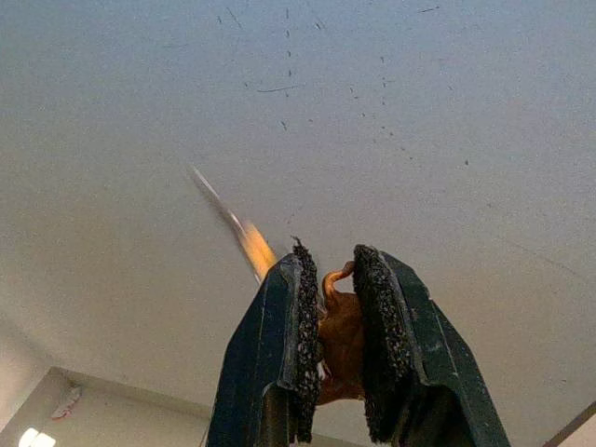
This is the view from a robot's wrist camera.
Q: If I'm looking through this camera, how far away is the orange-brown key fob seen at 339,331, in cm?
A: Somewhere near 9.7 centimeters.
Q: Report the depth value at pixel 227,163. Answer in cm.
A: The depth is 30.5 centimeters.
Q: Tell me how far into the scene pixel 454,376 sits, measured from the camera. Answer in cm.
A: Its depth is about 6.7 centimeters.
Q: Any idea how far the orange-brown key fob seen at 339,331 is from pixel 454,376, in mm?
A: It comes to 34 millimeters.
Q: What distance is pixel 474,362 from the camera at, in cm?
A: About 7.1 centimeters from the camera.
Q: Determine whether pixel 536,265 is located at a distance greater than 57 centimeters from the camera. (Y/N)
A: N
